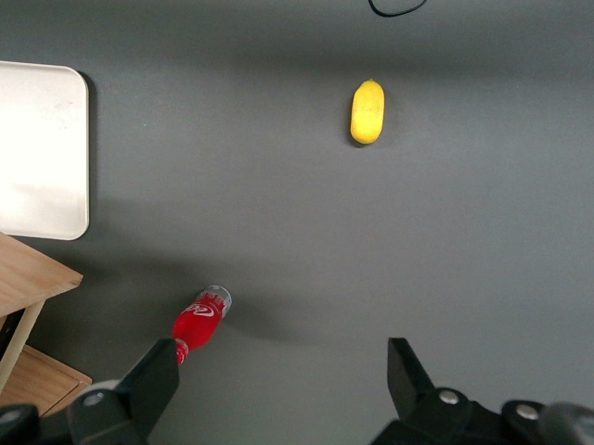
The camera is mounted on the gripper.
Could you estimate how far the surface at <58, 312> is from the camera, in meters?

0.607 meters, roughly.

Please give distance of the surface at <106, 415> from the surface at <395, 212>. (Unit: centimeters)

It's about 52.0 centimeters.

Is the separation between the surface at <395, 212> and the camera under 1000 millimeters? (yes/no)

yes

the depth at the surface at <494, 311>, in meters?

Depth: 0.587 meters.

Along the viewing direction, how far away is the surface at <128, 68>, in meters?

The depth is 0.544 meters.

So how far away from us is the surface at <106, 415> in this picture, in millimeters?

Roughly 92 millimeters.

